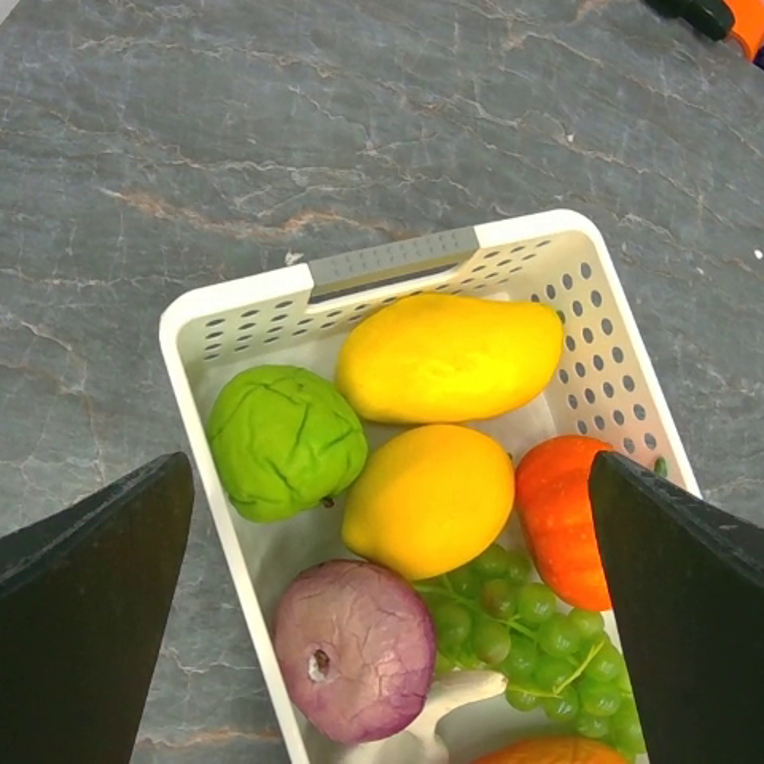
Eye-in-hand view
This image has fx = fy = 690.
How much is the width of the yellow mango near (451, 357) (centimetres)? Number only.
6.1
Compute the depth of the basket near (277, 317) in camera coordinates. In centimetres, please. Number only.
30.3
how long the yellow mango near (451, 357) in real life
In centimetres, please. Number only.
11.2
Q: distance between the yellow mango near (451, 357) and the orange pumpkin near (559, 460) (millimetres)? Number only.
69
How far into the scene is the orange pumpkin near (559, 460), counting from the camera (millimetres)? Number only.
320
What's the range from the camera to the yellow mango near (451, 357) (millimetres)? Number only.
322
